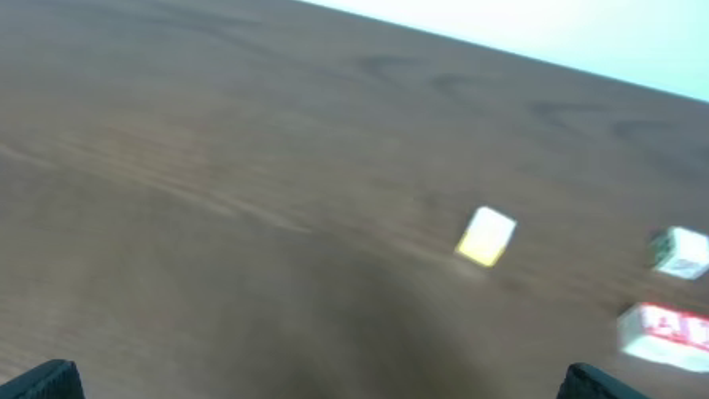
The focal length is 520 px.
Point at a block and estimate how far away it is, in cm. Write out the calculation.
Position in the image: (684, 247)
Opposite edges: (684, 229), (684, 278)
Size in the image = 278 − 229 = 49 px
Actual size ≈ 4.3 cm
Depth = focal length × actual size ÷ size in the image = 520 × 4.3 ÷ 49 = 45.6 cm
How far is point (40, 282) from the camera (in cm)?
36.6
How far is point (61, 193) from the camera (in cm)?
41.5
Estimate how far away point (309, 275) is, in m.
0.398
